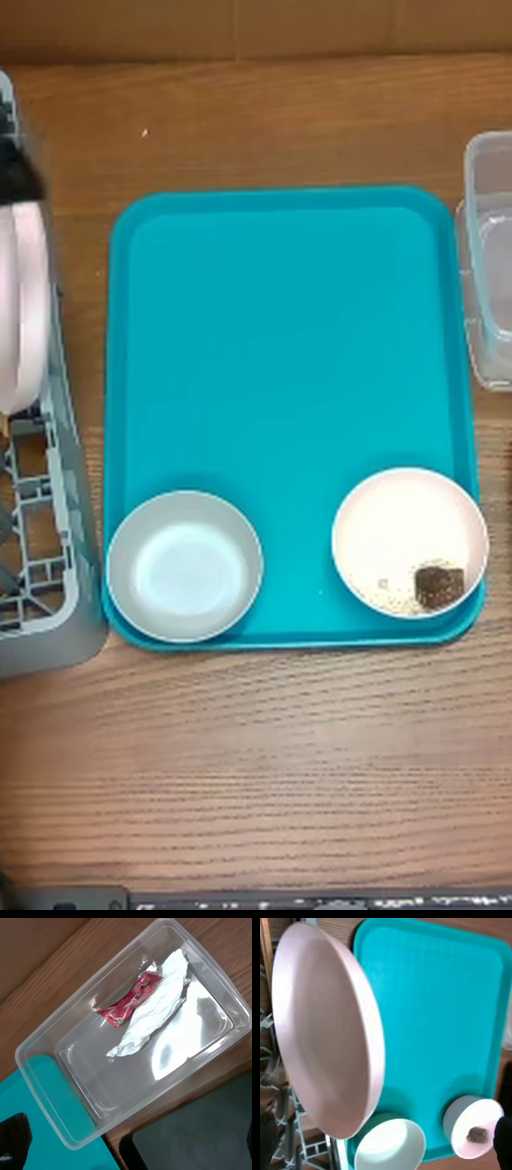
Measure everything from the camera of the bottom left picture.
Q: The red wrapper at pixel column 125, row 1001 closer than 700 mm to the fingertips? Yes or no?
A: yes
